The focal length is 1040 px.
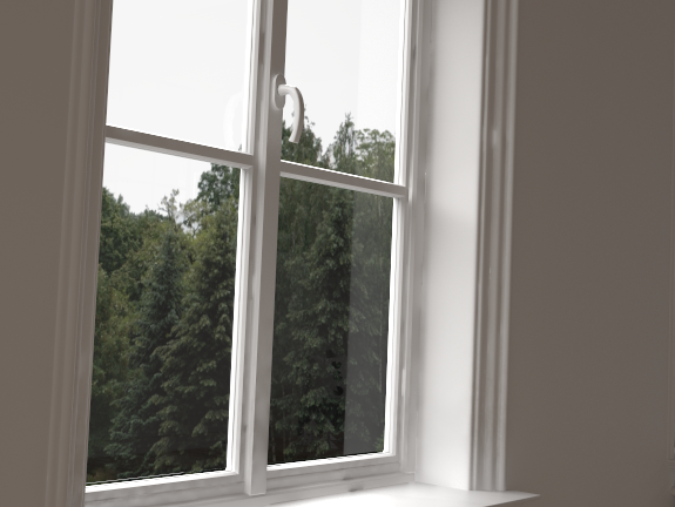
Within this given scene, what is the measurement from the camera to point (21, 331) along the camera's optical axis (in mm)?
1363

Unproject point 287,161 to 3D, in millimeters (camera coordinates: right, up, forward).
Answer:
(-102, 185, 2085)

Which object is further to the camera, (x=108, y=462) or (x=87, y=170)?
(x=108, y=462)

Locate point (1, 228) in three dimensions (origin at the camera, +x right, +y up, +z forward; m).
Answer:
(-0.44, 0.03, 1.34)

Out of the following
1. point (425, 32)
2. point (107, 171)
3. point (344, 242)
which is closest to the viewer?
point (107, 171)

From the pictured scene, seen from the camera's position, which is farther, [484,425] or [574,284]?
[574,284]

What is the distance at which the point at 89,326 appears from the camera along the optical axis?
4.86ft

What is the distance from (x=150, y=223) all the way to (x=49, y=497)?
58 cm

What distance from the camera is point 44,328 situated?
4.56 ft

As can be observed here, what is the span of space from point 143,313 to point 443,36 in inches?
41.4

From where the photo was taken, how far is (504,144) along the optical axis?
2.38 meters

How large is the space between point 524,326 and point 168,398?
0.94 meters

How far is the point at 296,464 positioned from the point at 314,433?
0.08 metres

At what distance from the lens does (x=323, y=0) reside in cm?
220

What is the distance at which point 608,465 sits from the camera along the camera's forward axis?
2.78 metres

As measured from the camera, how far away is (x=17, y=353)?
1357 mm

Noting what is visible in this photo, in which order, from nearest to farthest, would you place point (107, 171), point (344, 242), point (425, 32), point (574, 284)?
1. point (107, 171)
2. point (344, 242)
3. point (425, 32)
4. point (574, 284)

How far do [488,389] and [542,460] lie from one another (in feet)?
0.94

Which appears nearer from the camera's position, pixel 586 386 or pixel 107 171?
pixel 107 171

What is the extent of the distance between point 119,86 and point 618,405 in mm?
1690

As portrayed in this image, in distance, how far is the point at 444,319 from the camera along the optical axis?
2.38 metres

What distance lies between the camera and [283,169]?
2.07 meters

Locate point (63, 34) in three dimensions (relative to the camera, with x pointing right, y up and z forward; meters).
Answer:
(-0.38, 0.30, 1.42)
